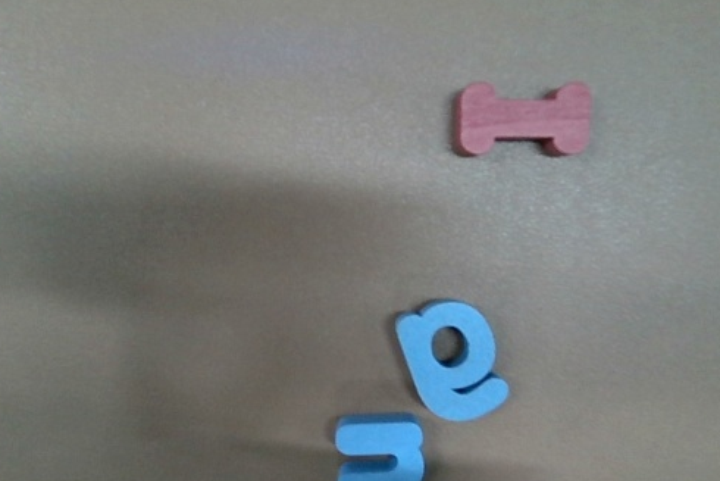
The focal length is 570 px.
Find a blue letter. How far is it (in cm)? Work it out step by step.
Location: (460, 390)
Endpoints: (434, 302), (472, 418)
Size in pixels = √((472 - 434)² + (418 - 302)²) = 122 px
Actual size ≈ 3.4 cm
Depth = focal length × actual size / size in pixels = 570 × 3.4 / 122 = 15.9 cm
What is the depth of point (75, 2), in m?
0.140
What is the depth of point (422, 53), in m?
0.143
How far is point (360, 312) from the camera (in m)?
0.155
